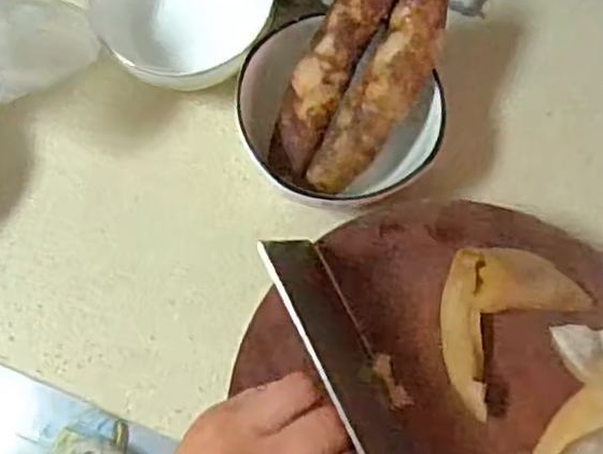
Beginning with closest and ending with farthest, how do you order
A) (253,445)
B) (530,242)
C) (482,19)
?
(253,445) → (530,242) → (482,19)

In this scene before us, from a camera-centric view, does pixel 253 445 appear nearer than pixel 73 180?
Yes

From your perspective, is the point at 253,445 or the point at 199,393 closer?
the point at 253,445

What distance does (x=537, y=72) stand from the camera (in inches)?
19.29

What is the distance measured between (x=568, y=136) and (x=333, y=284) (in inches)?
7.62

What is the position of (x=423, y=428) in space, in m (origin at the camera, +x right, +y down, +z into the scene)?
(0.059, 0.099, 0.383)

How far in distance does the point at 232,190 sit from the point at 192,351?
0.324 feet

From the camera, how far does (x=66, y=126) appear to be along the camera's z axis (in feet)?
1.448

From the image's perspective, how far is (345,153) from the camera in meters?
0.408

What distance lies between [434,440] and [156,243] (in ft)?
0.613

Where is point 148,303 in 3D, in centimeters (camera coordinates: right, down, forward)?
(-9.2, 4.5, 42.6)

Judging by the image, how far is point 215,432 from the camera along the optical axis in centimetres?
33.1

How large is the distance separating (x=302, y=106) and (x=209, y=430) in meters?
0.184

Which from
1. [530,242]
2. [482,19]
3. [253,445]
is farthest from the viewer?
[482,19]

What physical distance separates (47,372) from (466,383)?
22.6 centimetres

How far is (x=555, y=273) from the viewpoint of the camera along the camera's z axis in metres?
0.396

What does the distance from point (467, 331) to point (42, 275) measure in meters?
0.242

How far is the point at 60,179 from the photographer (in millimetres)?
435

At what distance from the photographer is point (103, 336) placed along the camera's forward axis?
0.416 meters

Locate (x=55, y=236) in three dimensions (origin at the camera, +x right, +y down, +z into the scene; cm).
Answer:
(-15.1, 0.6, 42.9)

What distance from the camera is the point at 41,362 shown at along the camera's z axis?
0.408m

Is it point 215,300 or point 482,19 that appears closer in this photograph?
point 215,300

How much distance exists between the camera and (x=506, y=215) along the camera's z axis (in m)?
0.420
